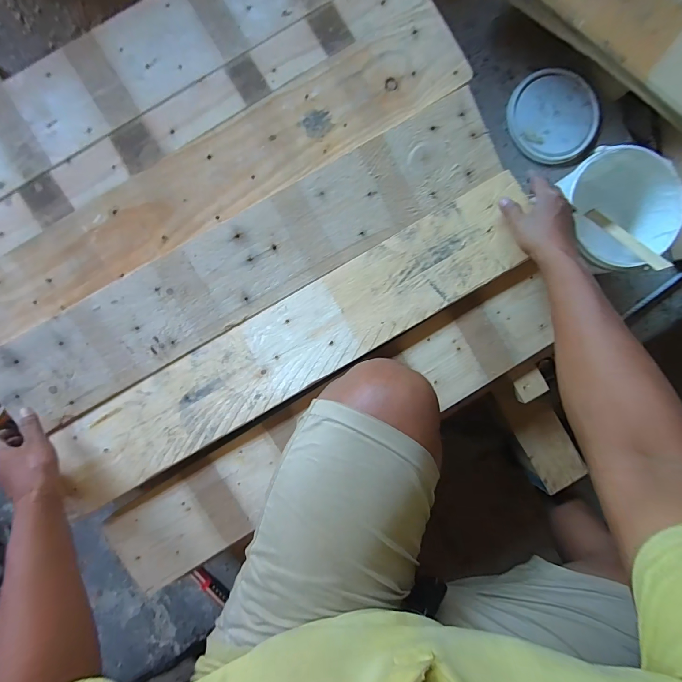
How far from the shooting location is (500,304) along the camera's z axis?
1.771 ft

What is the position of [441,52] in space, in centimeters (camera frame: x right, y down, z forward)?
(14.9, -42.8, 52.5)

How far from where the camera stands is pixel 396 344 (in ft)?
1.71

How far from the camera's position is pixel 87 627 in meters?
0.36

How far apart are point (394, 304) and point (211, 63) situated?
43.8 centimetres

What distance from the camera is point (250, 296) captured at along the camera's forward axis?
0.51m

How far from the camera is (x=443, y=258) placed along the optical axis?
520mm

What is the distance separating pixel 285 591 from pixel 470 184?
573 millimetres

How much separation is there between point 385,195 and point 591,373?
348 millimetres

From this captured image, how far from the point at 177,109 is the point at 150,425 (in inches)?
17.99

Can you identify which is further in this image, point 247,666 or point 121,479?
point 121,479

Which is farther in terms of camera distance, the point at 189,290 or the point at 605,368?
the point at 189,290

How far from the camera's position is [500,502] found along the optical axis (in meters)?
0.97

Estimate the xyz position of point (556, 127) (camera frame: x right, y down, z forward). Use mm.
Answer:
(431, -428, 709)

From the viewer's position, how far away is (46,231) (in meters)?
0.51

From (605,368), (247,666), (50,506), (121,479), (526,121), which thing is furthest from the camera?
(526,121)

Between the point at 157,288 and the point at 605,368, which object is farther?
the point at 157,288

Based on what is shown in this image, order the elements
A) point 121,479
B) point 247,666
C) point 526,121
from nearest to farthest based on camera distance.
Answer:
1. point 247,666
2. point 121,479
3. point 526,121

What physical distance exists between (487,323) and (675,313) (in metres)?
0.54

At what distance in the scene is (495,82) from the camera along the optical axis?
0.72m

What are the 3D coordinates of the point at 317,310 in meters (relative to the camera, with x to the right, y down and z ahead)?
(-0.034, -0.044, 0.518)

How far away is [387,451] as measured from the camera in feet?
1.09

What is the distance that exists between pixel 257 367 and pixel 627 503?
43.2 cm
